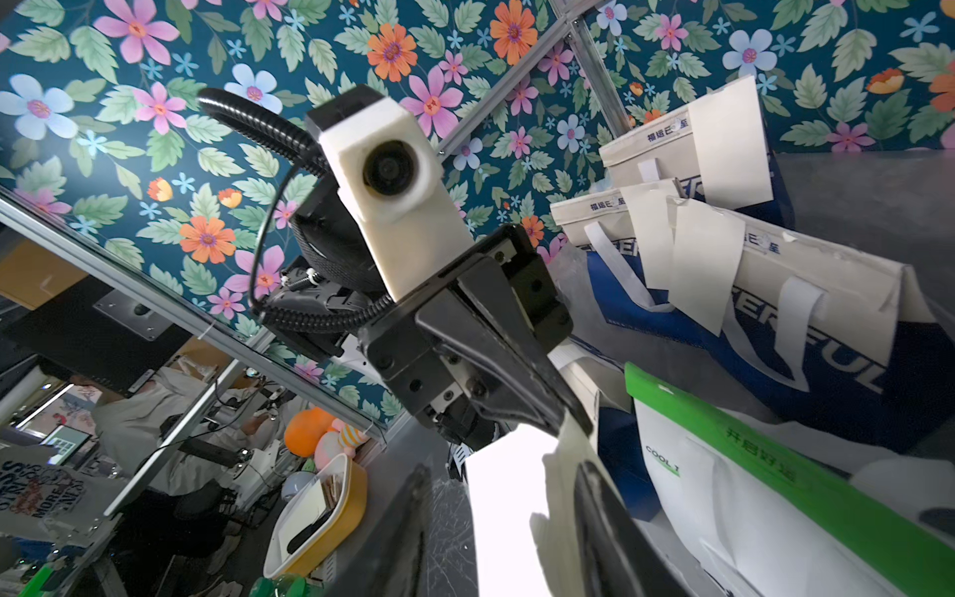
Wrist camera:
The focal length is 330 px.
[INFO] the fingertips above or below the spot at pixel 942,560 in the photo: above
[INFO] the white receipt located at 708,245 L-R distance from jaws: 20.7cm right
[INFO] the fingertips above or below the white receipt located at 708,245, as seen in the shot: below
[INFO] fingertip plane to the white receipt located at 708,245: 25.1cm
